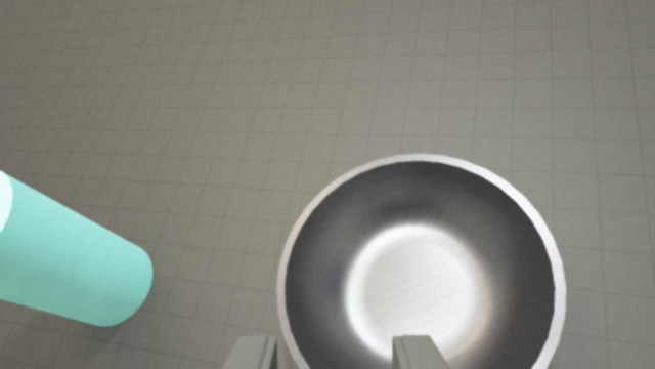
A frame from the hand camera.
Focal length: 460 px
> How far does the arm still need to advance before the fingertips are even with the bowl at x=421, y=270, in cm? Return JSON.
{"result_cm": 5.1}
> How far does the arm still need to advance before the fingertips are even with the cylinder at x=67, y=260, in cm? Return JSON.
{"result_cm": 4.0}
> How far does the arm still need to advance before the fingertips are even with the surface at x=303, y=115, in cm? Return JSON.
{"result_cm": 11.8}
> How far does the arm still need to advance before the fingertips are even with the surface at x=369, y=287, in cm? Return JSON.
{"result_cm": 5.2}
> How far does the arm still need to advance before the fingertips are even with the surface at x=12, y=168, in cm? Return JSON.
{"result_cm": 15.1}
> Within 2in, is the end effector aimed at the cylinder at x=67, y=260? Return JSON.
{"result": false}
